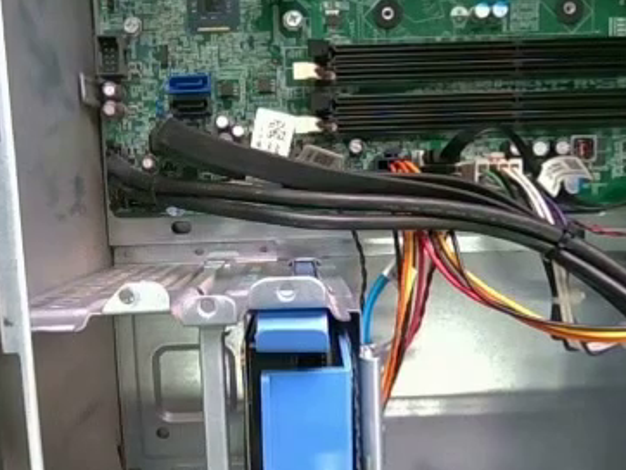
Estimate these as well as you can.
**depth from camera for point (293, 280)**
~6.0 inches

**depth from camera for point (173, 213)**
~11.6 inches

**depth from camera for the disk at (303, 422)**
~6.1 inches

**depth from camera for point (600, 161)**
~11.6 inches

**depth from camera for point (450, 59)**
~11.3 inches

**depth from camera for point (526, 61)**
~11.4 inches

